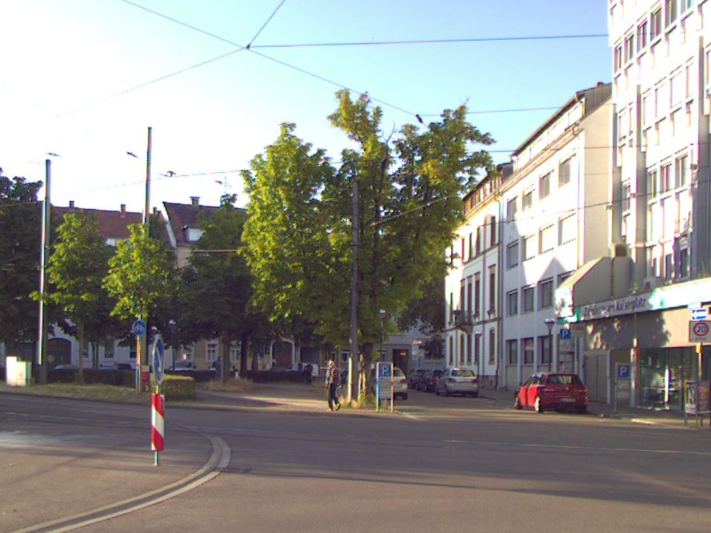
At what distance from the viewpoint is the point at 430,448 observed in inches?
527

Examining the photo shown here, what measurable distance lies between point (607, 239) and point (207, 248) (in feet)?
63.3

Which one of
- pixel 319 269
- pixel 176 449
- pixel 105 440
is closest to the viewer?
pixel 176 449

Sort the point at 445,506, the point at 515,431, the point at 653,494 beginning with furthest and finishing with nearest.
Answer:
the point at 515,431 > the point at 653,494 > the point at 445,506

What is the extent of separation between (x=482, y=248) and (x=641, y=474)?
47237mm

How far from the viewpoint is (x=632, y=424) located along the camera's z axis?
71.2 ft

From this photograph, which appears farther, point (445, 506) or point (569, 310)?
point (569, 310)

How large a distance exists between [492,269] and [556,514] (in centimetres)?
4729

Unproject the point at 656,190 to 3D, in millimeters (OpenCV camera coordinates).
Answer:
(11476, -2728, 33177)

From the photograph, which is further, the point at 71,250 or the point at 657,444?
the point at 71,250

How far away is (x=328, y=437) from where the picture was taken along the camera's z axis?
50.1 ft

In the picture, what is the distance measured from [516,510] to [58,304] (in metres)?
34.7

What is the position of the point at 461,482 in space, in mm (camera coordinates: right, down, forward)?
(1237, 2470, 9464)

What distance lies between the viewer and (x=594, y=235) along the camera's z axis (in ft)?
131

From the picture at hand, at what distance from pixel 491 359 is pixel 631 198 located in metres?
21.8

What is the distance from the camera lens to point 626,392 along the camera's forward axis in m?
33.5

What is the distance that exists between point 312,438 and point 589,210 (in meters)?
28.2

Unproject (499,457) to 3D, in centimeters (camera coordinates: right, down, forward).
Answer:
(216, 280, 1225)

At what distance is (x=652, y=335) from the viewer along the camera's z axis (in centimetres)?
2725

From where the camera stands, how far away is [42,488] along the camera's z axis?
7780mm

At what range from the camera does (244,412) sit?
74.6 ft

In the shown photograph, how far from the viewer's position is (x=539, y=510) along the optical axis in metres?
7.93
